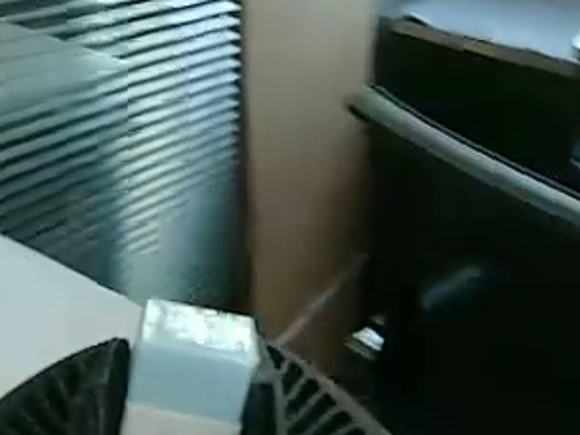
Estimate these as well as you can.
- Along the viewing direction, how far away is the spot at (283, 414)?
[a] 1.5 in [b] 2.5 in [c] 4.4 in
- [c] 4.4 in
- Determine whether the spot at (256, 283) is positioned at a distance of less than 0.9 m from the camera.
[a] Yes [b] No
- [b] No
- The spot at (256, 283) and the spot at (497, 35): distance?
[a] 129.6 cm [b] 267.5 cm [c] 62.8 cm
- [c] 62.8 cm
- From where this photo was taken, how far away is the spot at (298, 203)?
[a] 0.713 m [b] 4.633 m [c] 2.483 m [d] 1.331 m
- [d] 1.331 m
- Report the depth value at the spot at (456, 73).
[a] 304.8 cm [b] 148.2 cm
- [b] 148.2 cm
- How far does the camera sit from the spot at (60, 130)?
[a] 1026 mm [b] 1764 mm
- [a] 1026 mm
